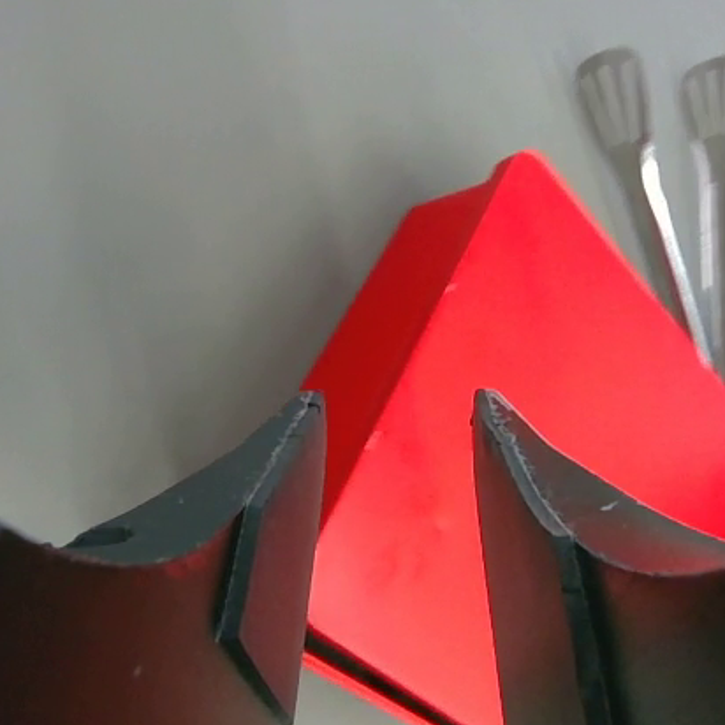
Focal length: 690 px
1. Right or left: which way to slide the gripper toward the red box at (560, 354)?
right
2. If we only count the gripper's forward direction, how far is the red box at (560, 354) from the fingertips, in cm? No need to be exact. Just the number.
8
